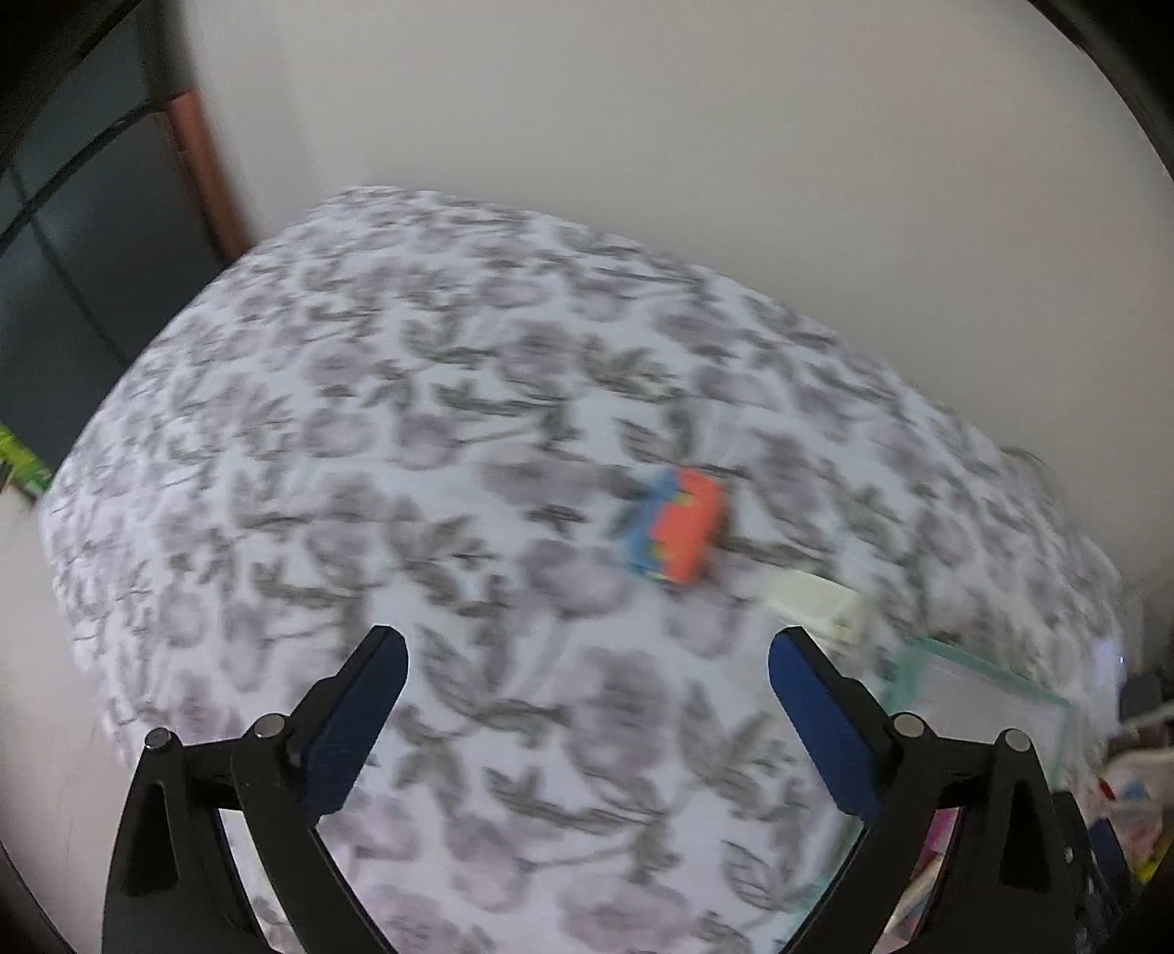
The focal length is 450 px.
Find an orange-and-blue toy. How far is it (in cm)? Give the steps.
Position in the image: (674, 525)
Endpoints: (639, 509), (709, 539)
Apparent size = sqrt((709 - 639)^2 + (539 - 509)^2) = 76 px
True size ≈ 4.5 cm
Depth = focal length * true size / apparent size = 450 * 4.5 / 76 = 26.6 cm
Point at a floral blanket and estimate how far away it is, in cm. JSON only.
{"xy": [413, 419], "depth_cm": 30.8}
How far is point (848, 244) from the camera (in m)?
0.314
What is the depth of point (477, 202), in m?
0.458
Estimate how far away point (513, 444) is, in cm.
29.9
